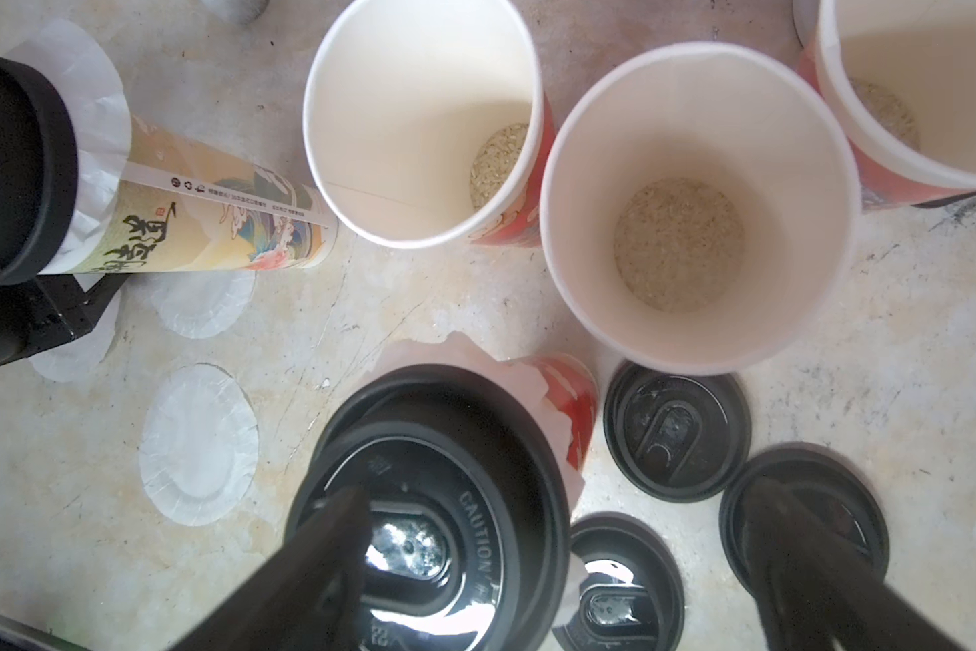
[INFO] fingertip plane to the cup at pixel (768,121) (mm): 78
[INFO] lateral and vertical fingertip move to the cup at pixel (768,121) (mm): right: 64, up: 65
[INFO] range to the black lid at pixel (678,422) from gripper tips (mm): 195
